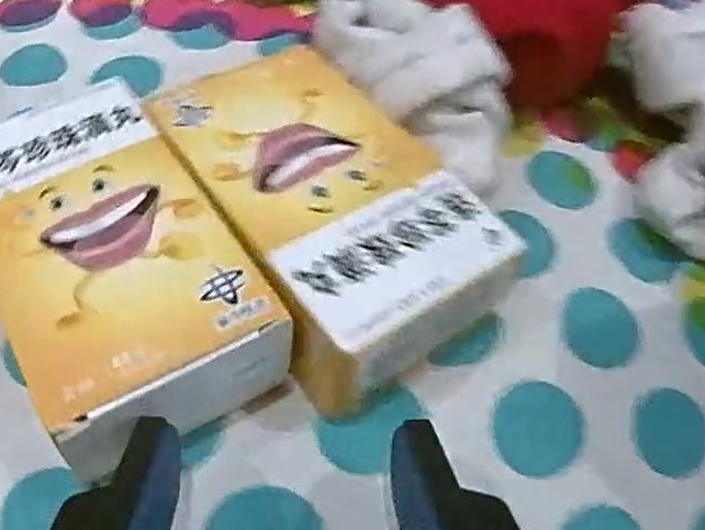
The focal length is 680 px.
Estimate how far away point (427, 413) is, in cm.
14.6
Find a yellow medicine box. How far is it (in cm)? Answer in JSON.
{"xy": [131, 307], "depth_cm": 12.5}
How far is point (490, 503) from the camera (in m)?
0.091
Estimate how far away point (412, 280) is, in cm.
13.2
